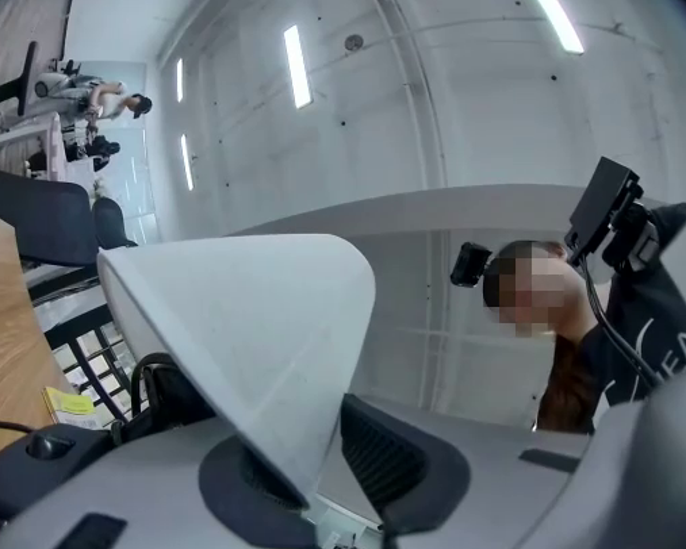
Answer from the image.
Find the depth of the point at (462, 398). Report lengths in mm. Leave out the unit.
2451

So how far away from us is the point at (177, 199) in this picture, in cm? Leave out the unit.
385.1

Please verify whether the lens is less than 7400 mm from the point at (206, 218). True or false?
True

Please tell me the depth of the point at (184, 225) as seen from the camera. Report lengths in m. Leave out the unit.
4.025

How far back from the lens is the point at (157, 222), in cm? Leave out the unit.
357.0

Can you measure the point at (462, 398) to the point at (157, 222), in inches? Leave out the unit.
265.4

